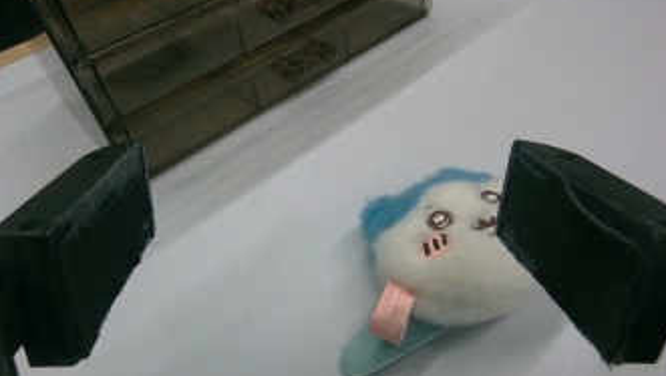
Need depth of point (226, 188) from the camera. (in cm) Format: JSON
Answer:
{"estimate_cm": 21.2}
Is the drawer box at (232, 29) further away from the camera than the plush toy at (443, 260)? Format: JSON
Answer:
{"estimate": true}
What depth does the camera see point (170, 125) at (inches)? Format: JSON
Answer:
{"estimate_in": 8.4}
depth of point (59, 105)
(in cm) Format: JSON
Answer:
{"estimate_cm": 29.0}
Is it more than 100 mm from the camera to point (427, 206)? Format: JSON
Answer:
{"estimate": true}
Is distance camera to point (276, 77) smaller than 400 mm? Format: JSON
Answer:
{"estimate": true}
